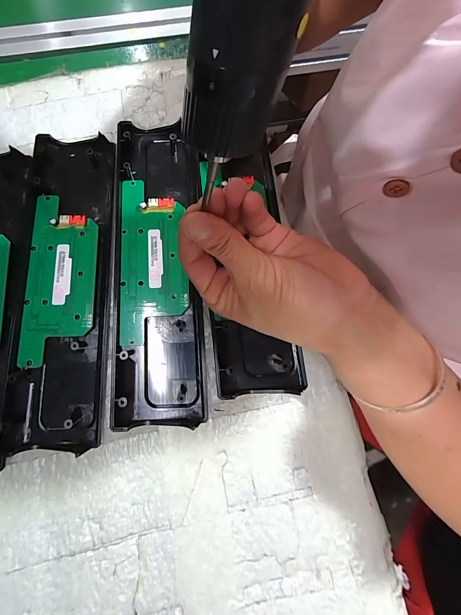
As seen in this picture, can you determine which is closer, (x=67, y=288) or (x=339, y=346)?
(x=339, y=346)

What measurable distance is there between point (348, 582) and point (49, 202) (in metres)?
0.35

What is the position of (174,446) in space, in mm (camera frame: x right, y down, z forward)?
(-46, 95, 240)

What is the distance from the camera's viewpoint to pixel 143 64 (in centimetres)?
25.4

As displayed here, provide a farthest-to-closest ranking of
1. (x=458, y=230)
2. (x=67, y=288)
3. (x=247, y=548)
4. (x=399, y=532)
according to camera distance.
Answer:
(x=399, y=532) → (x=247, y=548) → (x=67, y=288) → (x=458, y=230)

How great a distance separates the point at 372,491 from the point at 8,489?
0.26 metres

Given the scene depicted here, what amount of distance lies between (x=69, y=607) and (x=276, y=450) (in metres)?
0.17

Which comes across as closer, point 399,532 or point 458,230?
point 458,230

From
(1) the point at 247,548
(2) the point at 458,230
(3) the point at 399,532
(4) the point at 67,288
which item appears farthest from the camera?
(3) the point at 399,532

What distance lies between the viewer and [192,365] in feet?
0.80

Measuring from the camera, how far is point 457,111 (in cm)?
13.5

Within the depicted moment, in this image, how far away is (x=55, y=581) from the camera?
223 mm

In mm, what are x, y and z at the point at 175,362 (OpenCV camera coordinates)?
(-47, 37, 241)

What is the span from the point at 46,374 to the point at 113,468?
0.274ft

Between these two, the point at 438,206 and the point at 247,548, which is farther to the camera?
the point at 247,548

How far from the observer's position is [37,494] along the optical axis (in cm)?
22.2

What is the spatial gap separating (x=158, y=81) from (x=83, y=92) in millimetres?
76

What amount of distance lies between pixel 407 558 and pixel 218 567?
23.11 inches

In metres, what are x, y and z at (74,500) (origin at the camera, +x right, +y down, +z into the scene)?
(-0.114, 0.129, 0.227)

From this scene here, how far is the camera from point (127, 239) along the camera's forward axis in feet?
0.76

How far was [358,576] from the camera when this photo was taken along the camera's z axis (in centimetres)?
26.0

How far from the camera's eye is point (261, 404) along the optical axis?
0.838 feet

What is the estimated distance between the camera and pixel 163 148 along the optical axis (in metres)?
0.25
